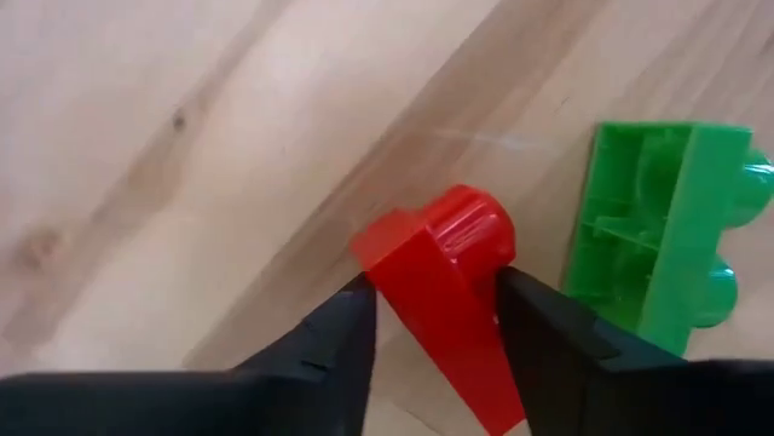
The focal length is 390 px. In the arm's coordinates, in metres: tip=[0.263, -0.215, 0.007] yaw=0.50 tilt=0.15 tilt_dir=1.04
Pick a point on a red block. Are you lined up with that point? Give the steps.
Red block: pixel (444, 294)
Spot straight below the gripper: (426, 290)
Error right in the image ≈ -0.002 m
Error up in the image ≈ 0.010 m
Image right, in the arm's axes = (cos(yaw), sin(yaw)) = (cos(0.50), sin(0.50)) = (0.878, 0.479)
Image up, in the arm's axes = (-sin(yaw), cos(yaw)) = (-0.479, 0.878)
Move = error right * image right + error up * image up = -0.002 * (0.878, 0.479) + 0.010 * (-0.479, 0.878) = (-0.007, 0.008) m
Target = tip + move = (0.263, -0.215) + (-0.007, 0.008) = (0.256, -0.207) m
Distance to move = sqrt((-0.007)^2 + 0.008^2) = 0.011 m
Lined up (within 0.02 m)? 0.011 < 0.02, so yes
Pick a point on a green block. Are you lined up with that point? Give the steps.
Green block: pixel (659, 234)
Spot straight below the gripper: (426, 290)
Error right in the image ≈ 0.053 m
Error up in the image ≈ 0.020 m
Image right, in the arm's axes = (cos(yaw), sin(yaw)) = (cos(0.50), sin(0.50)) = (0.878, 0.479)
Image up, in the arm's axes = (-sin(yaw), cos(yaw)) = (-0.479, 0.878)
Move = error right * image right + error up * image up = 0.053 * (0.878, 0.479) + 0.020 * (-0.479, 0.878) = (0.037, 0.043) m
Target = tip + move = (0.263, -0.215) + (0.037, 0.043) = (0.300, -0.172) m
Distance to move = sqrt(0.037^2 + 0.043^2) = 0.057 m
Lined up (within 0.02 m)? 0.057 >= 0.02, so no
